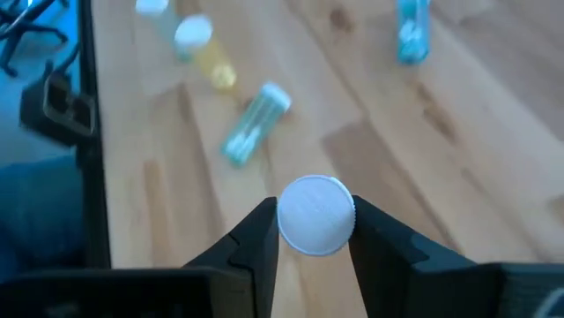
Operator: How wide is the white-capped bottle at pixel (315, 214) from the gripper's point of view, in metres?
Robot: 0.025 m
Operator: I want to know how far the teal bottle at pixel (254, 124) is from the white-capped bottle at pixel (315, 214). Use metres.
Robot: 0.142 m
